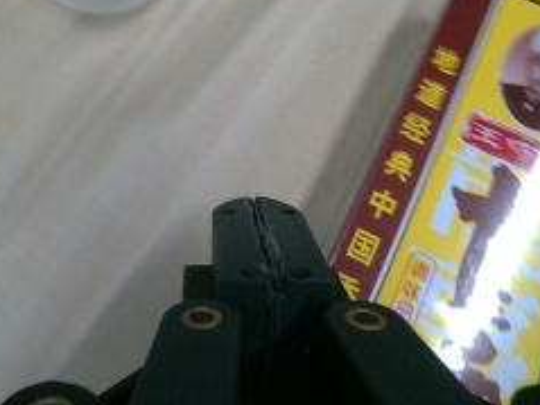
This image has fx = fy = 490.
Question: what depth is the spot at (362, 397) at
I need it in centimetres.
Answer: 6.1 centimetres

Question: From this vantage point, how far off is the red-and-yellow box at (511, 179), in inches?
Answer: 5.2 inches

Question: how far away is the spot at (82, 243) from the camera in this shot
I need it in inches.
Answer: 4.8 inches

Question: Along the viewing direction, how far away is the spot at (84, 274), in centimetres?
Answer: 12.0 centimetres

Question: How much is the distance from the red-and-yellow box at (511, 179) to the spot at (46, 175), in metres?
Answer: 0.122 metres

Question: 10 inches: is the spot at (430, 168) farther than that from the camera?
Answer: no

